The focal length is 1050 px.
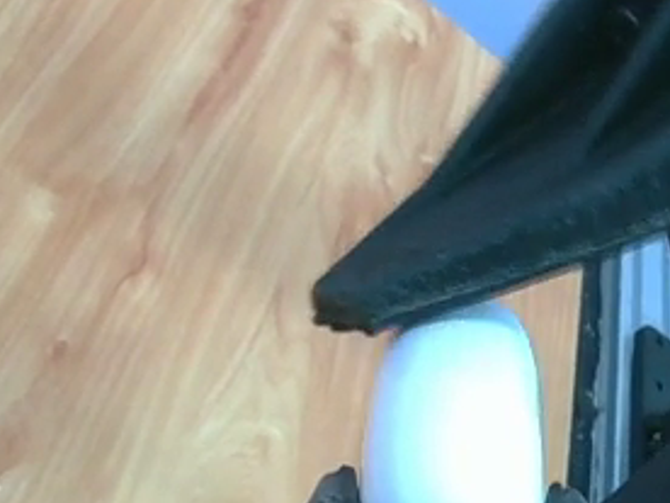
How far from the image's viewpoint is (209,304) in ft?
1.545

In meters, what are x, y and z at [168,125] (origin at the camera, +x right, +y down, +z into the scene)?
(-0.076, -0.058, 0.519)

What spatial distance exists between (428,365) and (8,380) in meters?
0.297

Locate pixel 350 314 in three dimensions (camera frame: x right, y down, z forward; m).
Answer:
(0.002, 0.008, 0.134)

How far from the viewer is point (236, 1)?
1.995 feet

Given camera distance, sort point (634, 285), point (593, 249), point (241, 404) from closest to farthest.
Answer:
point (593, 249)
point (241, 404)
point (634, 285)

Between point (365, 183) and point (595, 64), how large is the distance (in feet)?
1.382

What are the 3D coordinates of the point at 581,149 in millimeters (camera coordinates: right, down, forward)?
(33, -14, 141)

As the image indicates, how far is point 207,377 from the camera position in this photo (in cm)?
44.6

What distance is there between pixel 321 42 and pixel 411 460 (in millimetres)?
536

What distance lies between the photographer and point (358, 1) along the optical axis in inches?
27.05

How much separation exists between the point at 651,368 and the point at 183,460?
0.338 m

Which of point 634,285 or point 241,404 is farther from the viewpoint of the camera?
point 634,285

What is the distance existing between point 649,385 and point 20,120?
1.257 ft

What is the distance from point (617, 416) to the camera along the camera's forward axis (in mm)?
603

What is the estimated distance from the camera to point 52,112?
0.481m

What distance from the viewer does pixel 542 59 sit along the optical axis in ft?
0.542

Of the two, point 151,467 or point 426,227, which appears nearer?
point 426,227

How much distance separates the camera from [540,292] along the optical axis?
24.84 inches

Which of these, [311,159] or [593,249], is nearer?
[593,249]

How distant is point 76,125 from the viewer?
1.587 feet

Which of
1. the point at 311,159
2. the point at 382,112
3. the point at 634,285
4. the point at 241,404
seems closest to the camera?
the point at 241,404

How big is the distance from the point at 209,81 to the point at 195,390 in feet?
0.603
